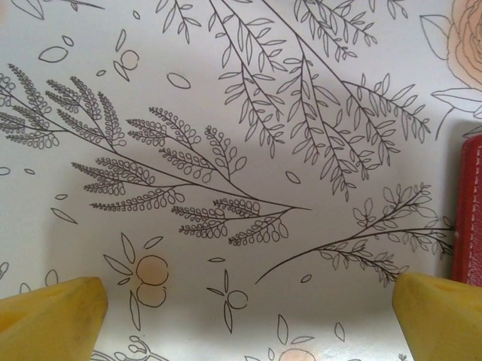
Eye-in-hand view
Operator: Distance of the red card holder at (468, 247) from the gripper fingertips? Tell me briefly.
Robot: About 7.1 cm straight-line.
